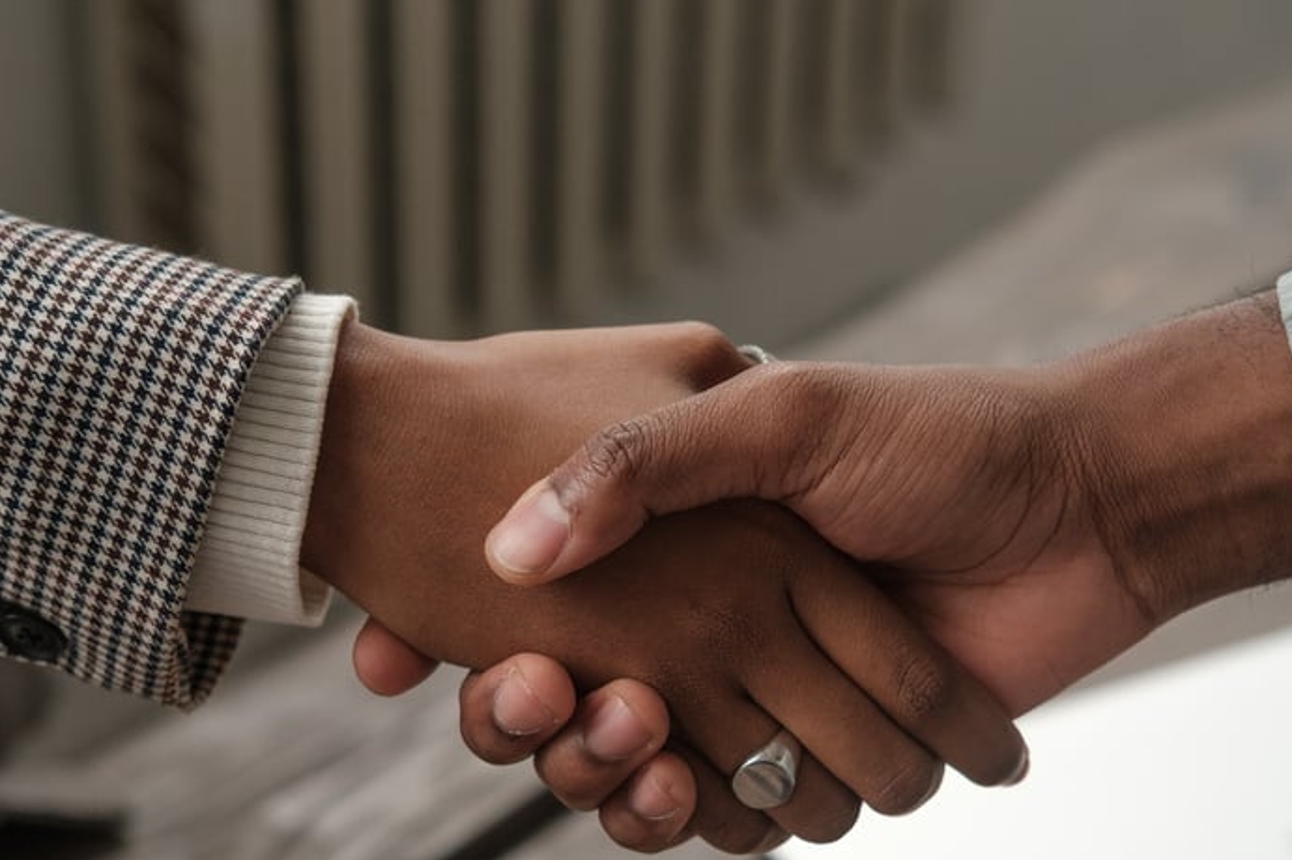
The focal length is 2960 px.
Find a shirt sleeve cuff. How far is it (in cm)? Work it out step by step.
Location: (272, 477)
Edge pixels: (242, 616), (309, 294)
Size in the image = sqrt((309 - 242)**2 + (616 - 294)**2) = 329 px
Actual size ~ 7.3 cm
Depth = focal length * actual size / size in the image = 2960 * 7.3 / 329 = 65.7 cm
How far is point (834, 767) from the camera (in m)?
0.70
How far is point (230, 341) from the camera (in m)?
0.64
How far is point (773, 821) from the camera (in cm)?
70.9
